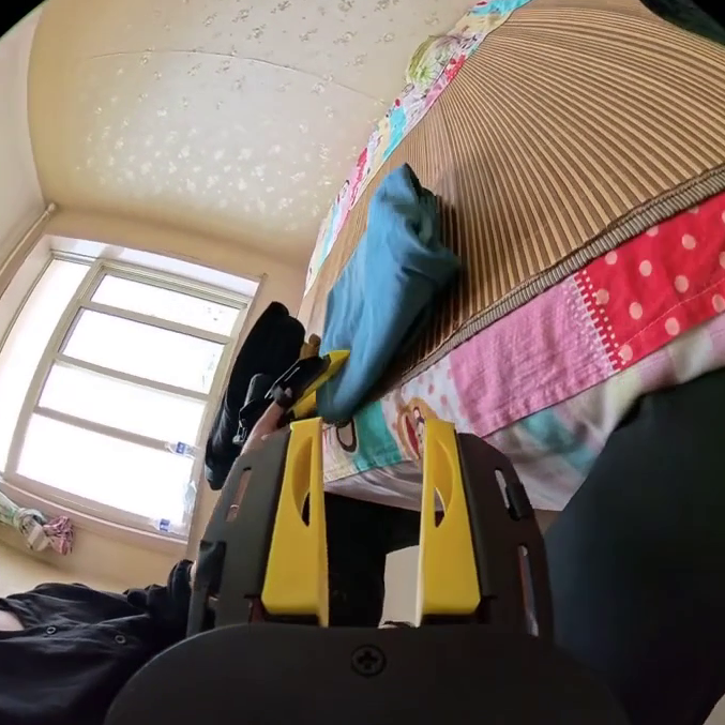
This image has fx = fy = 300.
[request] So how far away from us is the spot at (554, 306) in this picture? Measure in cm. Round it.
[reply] 19 centimeters
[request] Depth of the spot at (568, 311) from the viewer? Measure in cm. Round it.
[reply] 18 centimeters
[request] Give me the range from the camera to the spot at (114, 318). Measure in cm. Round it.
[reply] 219 centimeters
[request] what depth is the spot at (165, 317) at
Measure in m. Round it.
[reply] 2.36 meters
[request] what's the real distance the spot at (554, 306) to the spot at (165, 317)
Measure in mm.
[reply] 2891 millimeters
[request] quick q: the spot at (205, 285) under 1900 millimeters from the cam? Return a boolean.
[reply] false
